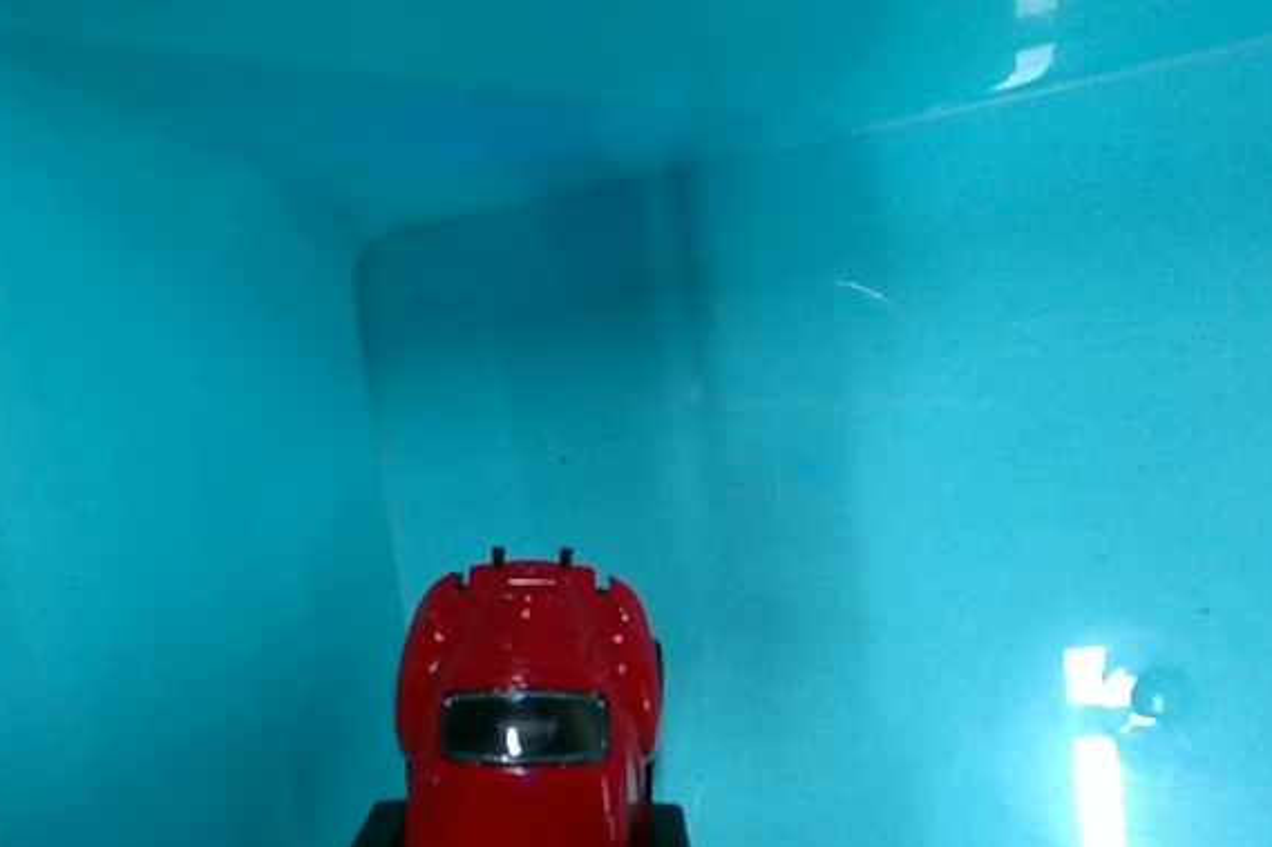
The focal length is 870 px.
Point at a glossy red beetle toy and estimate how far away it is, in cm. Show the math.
Location: (524, 830)
Edge pixels: (405, 815), (647, 815)
Apparent size = 647 - 405 = 242 px
Physical size ~ 3.7 cm
Depth = focal length * physical size / apparent size = 870 * 3.7 / 242 = 13.3 cm
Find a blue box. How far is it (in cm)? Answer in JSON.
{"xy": [137, 495], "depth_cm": 13.9}
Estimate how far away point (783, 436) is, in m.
0.183
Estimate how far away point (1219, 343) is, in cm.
16.0
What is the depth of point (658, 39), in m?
0.134
